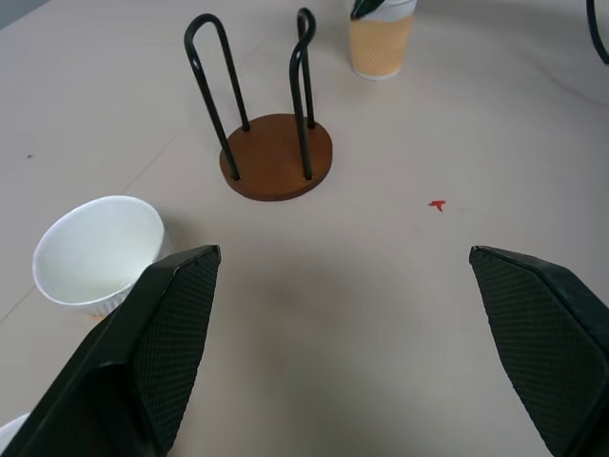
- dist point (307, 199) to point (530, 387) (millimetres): 262
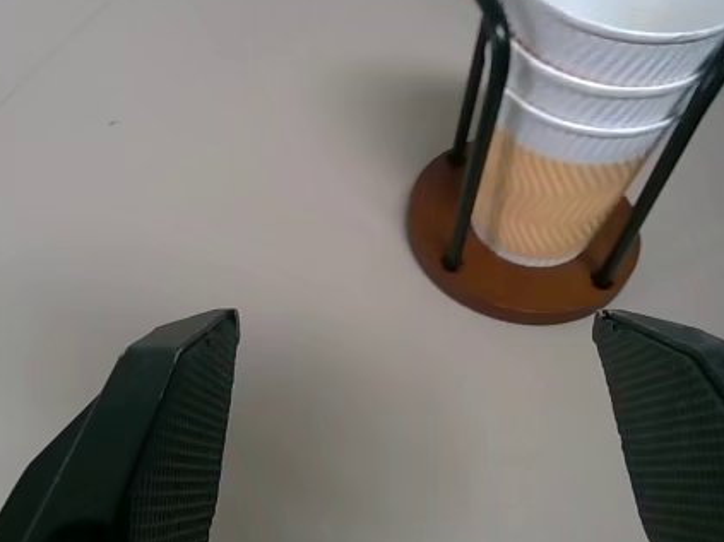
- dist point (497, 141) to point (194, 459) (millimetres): 198
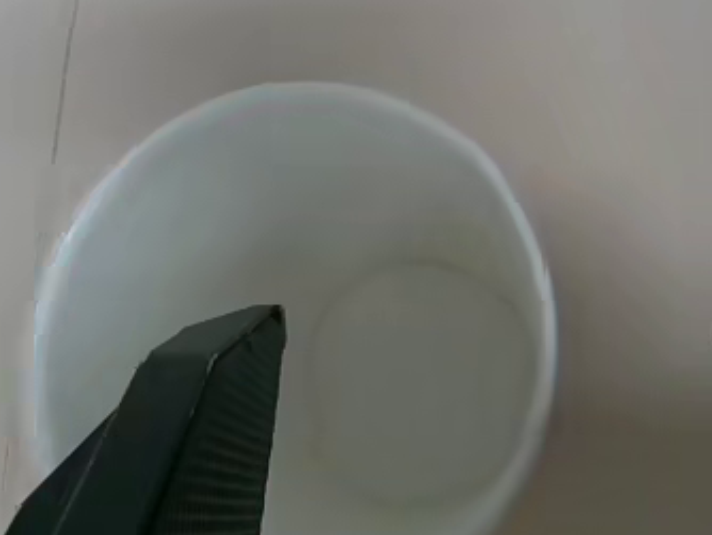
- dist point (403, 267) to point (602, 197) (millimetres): 45
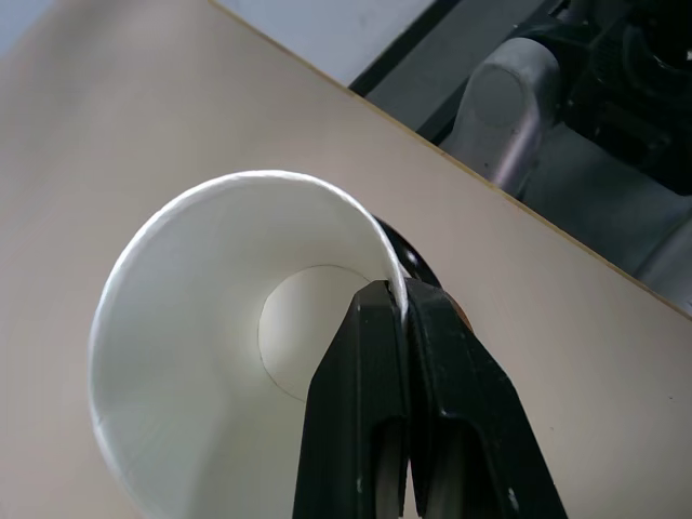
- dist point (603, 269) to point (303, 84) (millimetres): 237
